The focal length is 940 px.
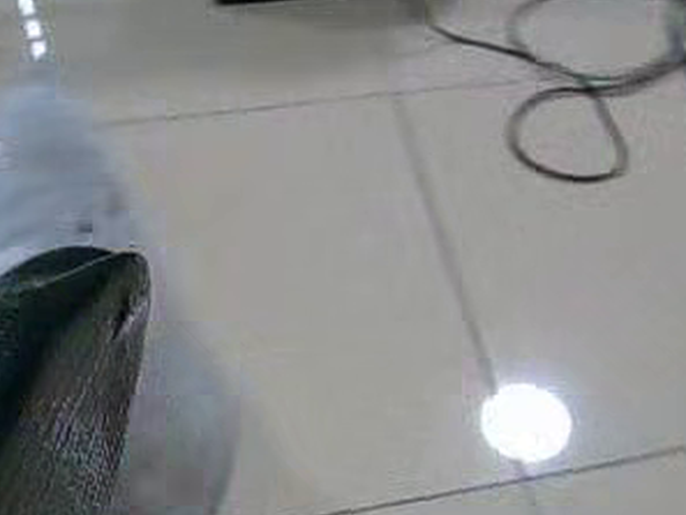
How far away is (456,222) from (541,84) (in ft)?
0.91

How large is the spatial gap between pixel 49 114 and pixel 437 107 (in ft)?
2.12

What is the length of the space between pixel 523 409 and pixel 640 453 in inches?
4.58

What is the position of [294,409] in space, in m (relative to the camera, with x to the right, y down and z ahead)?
(-0.047, 0.146, 0.916)

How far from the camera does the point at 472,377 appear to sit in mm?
936

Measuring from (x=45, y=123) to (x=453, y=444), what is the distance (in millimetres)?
485

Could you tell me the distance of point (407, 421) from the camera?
2.976 feet

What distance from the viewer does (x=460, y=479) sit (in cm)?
87.2

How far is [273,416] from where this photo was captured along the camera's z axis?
91.0 cm

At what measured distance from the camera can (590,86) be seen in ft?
3.97

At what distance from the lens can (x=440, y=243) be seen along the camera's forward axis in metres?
1.04

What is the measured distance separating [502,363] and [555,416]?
0.245 feet

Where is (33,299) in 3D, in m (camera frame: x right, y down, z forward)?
(-0.026, 0.003, 0.080)

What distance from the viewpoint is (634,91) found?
1.21 meters

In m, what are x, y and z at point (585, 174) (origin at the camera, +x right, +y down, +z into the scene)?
(0.289, -0.099, 1.109)

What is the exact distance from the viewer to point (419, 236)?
1.05 meters

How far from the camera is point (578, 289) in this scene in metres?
1.00
